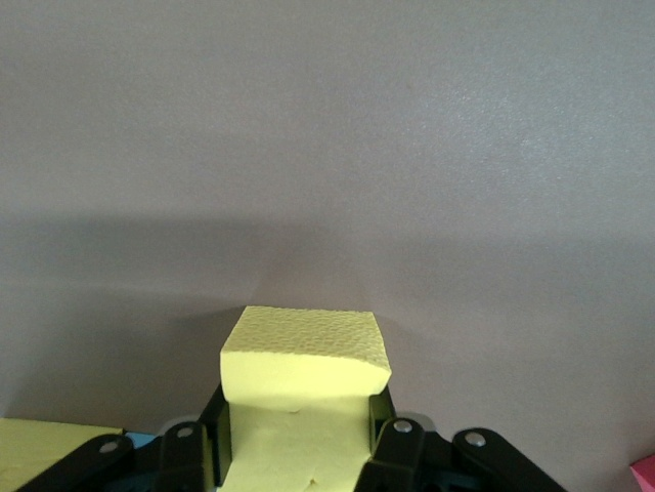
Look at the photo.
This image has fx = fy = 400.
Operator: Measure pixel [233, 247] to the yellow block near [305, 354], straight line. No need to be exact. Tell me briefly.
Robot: About 7 centimetres apart.
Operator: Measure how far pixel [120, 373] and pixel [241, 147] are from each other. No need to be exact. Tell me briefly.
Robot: My estimate is 13 centimetres.
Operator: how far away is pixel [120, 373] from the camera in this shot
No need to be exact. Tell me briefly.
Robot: Looks like 19 centimetres.
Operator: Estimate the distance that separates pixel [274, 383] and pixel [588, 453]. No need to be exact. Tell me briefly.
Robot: Straight line: 17 centimetres.
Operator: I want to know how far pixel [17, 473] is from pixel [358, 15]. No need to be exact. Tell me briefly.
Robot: Roughly 25 centimetres in a straight line.
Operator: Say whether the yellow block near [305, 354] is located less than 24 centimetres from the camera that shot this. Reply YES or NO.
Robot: YES
